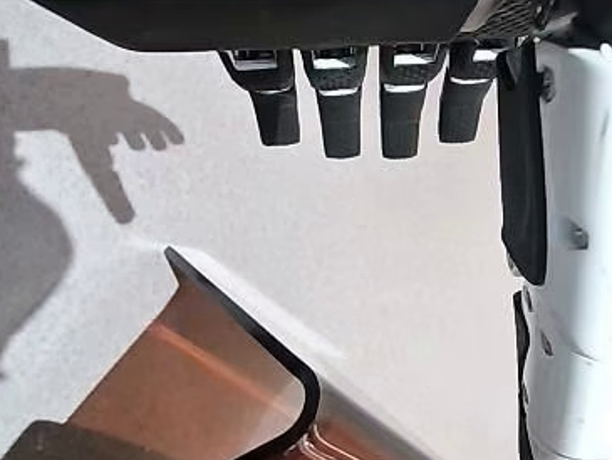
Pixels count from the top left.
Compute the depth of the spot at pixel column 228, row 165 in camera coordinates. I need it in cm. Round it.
Close to 67 cm.
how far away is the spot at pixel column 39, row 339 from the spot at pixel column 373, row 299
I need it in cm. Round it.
I'd say 44 cm.
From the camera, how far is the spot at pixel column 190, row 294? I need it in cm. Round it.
Estimated at 64 cm.
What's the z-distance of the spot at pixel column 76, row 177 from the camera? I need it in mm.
Roughly 568 mm.
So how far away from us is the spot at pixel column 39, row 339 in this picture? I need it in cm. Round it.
Looks like 56 cm.
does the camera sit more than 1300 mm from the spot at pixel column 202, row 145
nope
